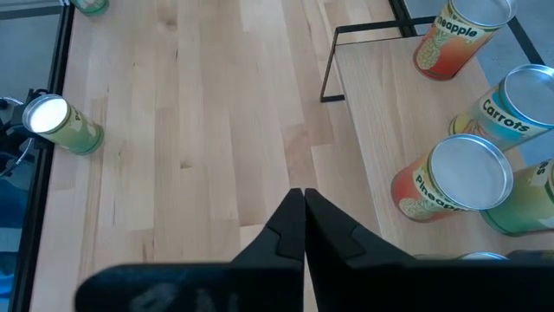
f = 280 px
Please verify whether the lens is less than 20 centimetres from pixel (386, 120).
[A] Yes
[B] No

B

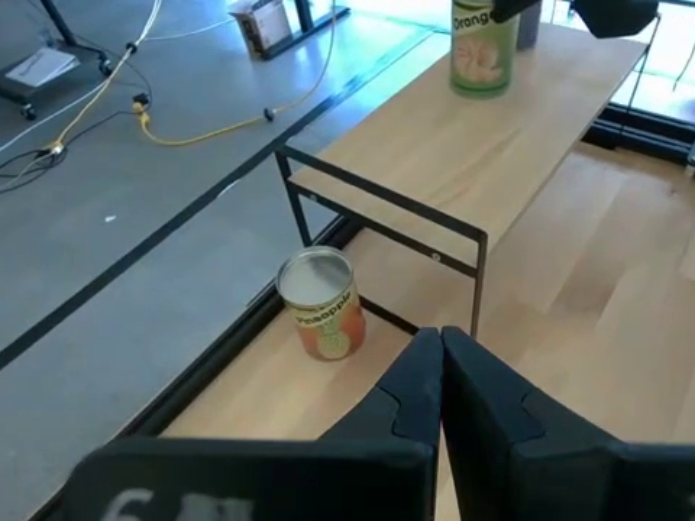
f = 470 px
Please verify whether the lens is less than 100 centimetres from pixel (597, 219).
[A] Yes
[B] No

A

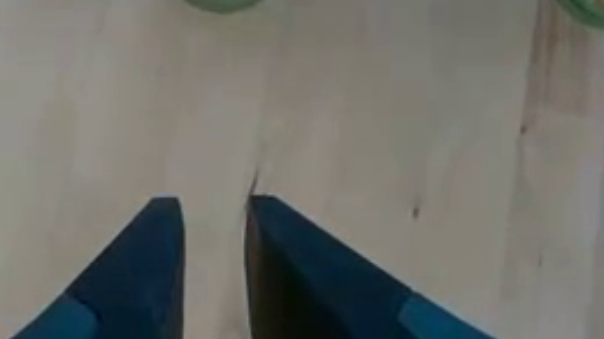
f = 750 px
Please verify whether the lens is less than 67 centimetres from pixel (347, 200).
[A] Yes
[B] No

A

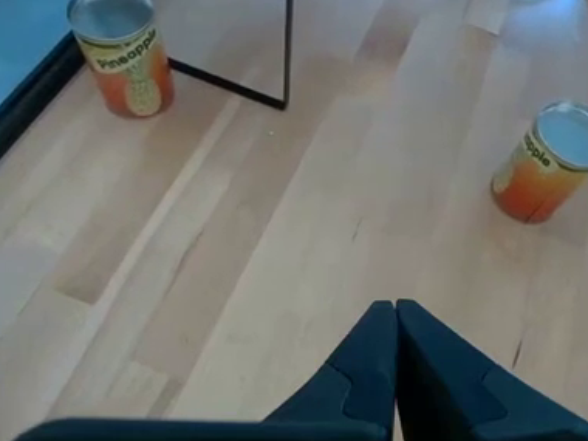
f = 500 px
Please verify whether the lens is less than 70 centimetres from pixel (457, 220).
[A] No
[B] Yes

B

